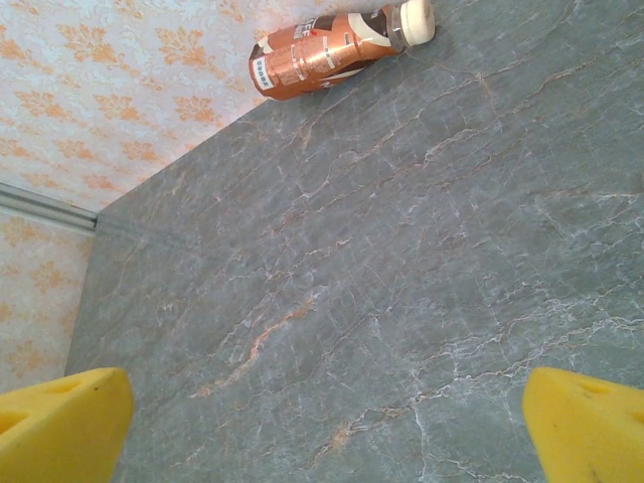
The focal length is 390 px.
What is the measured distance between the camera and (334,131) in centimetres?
35.8

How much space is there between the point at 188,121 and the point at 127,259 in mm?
226

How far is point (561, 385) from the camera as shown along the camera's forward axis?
3.17 inches

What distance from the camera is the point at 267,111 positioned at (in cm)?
44.2

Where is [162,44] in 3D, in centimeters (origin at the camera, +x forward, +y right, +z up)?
(39.2, -16.4, 19.4)

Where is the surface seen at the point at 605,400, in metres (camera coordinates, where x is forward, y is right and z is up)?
(0.073, 0.052, -0.031)

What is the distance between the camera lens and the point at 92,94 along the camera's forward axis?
1.504 feet

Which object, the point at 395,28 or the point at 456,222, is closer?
the point at 456,222

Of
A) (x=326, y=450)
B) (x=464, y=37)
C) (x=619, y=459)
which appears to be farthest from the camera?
(x=464, y=37)

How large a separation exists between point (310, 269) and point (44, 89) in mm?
390

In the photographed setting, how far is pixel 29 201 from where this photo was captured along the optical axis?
2.253ft

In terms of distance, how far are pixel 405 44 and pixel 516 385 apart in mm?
257

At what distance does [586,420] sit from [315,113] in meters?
0.353

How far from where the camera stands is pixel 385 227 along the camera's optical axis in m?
0.292

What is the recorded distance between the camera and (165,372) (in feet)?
1.395

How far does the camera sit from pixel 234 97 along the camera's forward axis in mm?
460

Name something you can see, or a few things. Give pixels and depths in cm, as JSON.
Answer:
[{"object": "patterned wall", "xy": [122, 60], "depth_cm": 41.1}, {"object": "copper-brown bottle", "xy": [332, 51], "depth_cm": 32.3}]

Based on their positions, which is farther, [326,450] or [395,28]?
[395,28]
